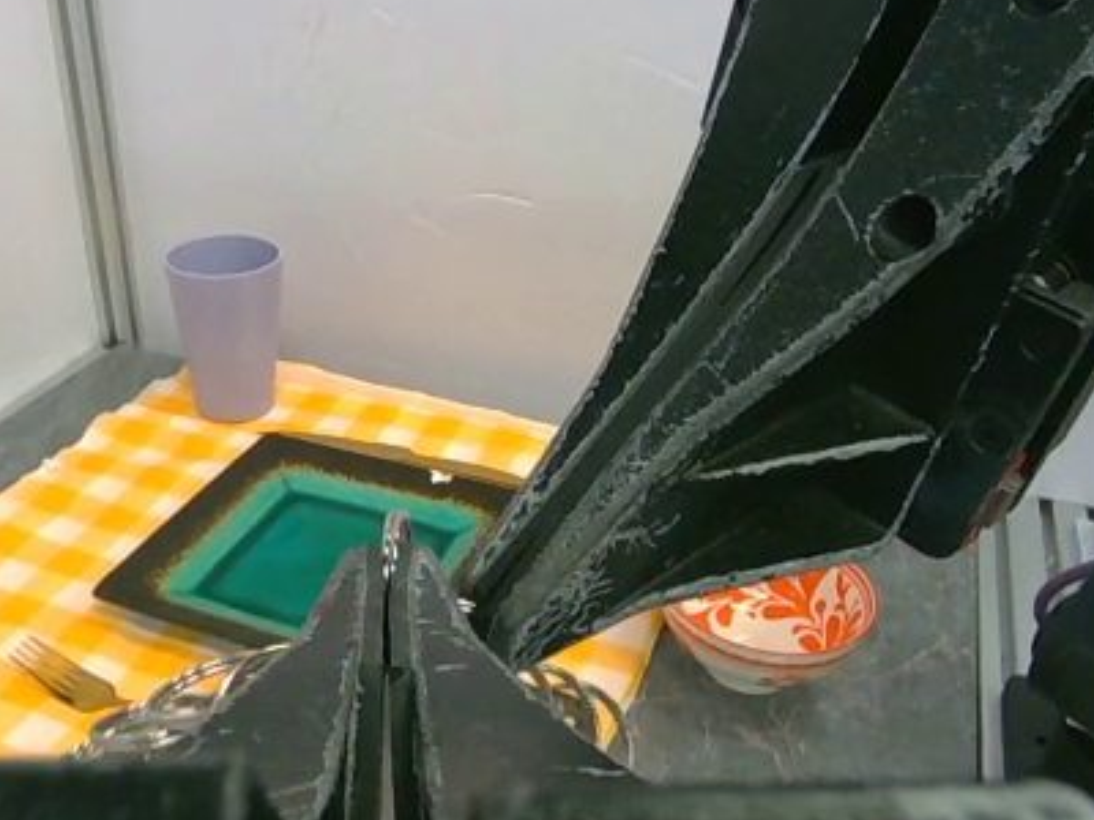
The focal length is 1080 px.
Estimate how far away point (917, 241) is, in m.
0.14
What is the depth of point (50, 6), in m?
0.84
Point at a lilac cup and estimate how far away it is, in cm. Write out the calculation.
Position in the image: (228, 280)
Edge pixels: (222, 236), (222, 419)
Apparent span = 419 − 236 = 183 px
True span ≈ 14.0 cm
Depth = focal length × true span / apparent span = 1080 × 14.0 / 183 = 82.6 cm
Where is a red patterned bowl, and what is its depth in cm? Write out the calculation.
Position in the image: (791, 630)
Edge pixels: (695, 653), (877, 612)
Apparent span = √((877 − 695)² + (653 − 612)²) = 187 px
True span ≈ 10.0 cm
Depth = focal length × true span / apparent span = 1080 × 10.0 / 187 = 57.8 cm
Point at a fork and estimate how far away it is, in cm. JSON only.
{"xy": [34, 654], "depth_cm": 60.4}
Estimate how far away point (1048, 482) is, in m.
0.74
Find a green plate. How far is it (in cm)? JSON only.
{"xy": [239, 567], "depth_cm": 66.2}
